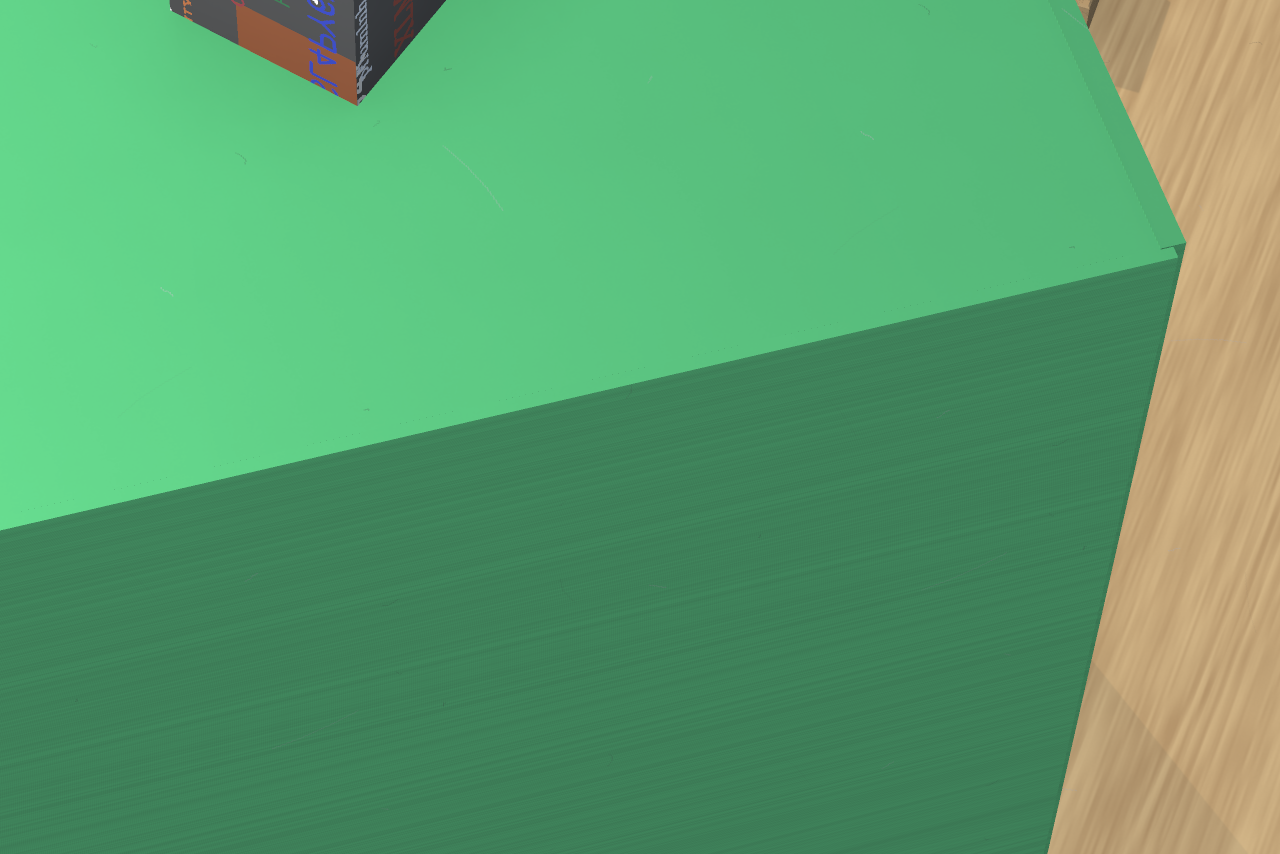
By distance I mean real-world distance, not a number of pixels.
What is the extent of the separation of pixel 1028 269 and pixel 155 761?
269 mm

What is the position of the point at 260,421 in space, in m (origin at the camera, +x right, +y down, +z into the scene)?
(-0.093, -0.001, 1.073)

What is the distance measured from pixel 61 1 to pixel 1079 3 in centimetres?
70.9

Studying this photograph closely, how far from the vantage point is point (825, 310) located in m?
1.10

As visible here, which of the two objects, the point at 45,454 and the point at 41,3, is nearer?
the point at 45,454

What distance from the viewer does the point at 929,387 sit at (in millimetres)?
1126

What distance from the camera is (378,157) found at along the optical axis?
1120 millimetres

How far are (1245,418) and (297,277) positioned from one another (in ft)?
2.21

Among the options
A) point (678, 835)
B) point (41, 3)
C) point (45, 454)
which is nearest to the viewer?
point (45, 454)

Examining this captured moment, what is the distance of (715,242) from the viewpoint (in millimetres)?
1108

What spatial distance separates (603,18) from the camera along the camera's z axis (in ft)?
3.77

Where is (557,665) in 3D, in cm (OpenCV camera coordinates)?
(-2.2, 6.5, 118.6)

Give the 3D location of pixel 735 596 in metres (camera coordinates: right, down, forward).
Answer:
(0.026, 0.046, 1.184)

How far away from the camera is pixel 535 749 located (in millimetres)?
1221

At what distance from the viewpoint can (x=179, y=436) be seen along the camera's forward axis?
3.510ft

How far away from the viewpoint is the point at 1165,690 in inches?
63.73

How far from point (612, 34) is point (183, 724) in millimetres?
215

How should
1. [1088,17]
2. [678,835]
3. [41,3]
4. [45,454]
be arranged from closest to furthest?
[45,454], [41,3], [678,835], [1088,17]

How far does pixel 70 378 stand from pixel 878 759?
317 mm

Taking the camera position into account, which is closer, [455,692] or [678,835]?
[455,692]

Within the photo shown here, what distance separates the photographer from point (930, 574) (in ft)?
3.96

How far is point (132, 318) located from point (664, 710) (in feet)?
0.72
